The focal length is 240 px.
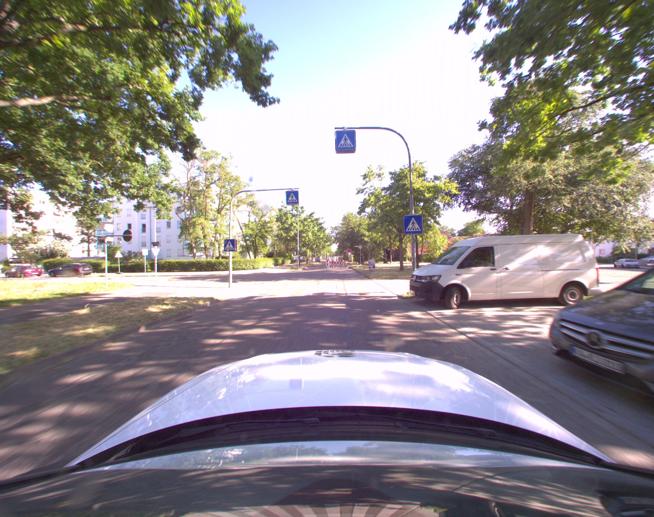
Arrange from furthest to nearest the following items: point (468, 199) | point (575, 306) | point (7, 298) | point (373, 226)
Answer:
point (373, 226) > point (468, 199) > point (7, 298) > point (575, 306)

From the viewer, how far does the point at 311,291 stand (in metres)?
11.1

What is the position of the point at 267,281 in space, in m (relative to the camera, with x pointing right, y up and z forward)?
(-4.67, -1.73, 17.86)

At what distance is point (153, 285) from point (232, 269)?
1876 centimetres

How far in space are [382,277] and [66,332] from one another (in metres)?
15.5

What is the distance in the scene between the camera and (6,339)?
4.49 metres

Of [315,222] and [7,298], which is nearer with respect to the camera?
[7,298]

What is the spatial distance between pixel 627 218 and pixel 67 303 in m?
33.4

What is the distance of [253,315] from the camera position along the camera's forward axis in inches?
271

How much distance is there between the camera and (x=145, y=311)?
7.21 meters

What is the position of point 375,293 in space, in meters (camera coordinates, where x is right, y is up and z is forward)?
(1.84, -1.52, 10.29)

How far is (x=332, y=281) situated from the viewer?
1560cm

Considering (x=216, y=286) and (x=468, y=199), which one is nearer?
(x=216, y=286)

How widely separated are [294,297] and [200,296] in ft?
15.0

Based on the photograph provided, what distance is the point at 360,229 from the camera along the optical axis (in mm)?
43349

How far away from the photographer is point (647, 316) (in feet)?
8.33

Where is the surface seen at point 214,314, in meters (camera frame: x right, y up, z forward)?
(-3.50, -1.70, 7.30)

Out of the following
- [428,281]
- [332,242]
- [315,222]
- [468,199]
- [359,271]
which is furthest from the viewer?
[332,242]

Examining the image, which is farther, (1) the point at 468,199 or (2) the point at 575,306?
(1) the point at 468,199

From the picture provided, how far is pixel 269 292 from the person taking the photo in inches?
461

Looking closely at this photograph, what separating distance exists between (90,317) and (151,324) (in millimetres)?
1585

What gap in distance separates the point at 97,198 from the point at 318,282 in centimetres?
1649

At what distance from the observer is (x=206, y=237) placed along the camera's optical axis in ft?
109
